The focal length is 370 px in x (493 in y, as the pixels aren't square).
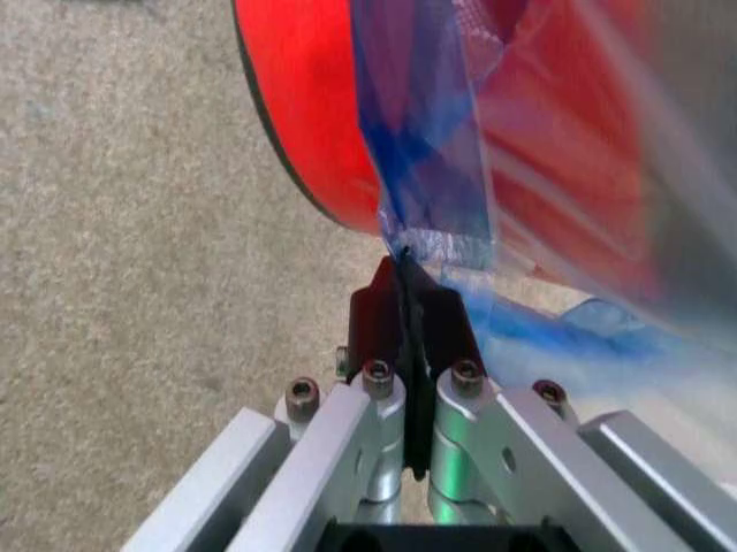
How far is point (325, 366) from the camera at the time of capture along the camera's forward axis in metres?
0.349

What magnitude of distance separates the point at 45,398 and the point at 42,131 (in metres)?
0.138

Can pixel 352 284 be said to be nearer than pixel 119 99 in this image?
No

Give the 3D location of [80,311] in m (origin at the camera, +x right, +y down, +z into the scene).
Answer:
(-0.198, 0.017, 0.257)

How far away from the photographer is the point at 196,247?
30.3cm

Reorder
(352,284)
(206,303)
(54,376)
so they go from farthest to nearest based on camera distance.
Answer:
(352,284) > (206,303) > (54,376)

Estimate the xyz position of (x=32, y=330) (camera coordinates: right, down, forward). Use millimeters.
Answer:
(-217, 26, 243)

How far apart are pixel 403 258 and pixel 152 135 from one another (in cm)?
25.8

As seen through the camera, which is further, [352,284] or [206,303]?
[352,284]

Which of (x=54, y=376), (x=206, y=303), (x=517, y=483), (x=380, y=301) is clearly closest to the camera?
(x=517, y=483)

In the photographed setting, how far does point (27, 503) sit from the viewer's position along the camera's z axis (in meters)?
0.229

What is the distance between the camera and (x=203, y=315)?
0.299 m

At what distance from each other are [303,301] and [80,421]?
0.574 feet

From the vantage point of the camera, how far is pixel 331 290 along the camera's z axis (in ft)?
1.197

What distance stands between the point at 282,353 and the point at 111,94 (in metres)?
0.203

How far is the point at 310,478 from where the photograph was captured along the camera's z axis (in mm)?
62

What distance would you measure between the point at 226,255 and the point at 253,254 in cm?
2.3

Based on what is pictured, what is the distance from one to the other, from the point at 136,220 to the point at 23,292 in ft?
0.247

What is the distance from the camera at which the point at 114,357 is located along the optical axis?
0.866 ft

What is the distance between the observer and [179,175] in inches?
11.96

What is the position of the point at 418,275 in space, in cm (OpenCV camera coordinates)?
(1.8, -0.1, 12.7)

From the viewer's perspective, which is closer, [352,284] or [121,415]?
[121,415]

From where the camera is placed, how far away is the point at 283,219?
0.347m
